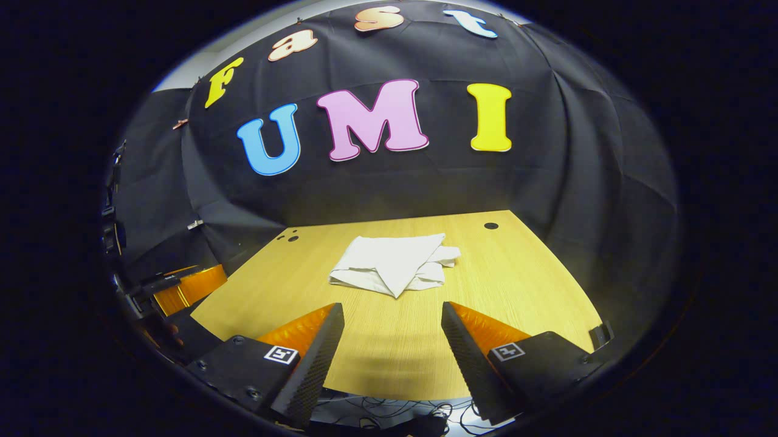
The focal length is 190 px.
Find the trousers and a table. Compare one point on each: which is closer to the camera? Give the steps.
Trousers: at (391, 263), depth ≈ 50.0 cm
Table: at (516, 292), depth ≈ 35.4 cm
Depths: 35.4 < 50.0
Answer: table
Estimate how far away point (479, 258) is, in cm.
50.7
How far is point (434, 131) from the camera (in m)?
0.592
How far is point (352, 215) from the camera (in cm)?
84.3
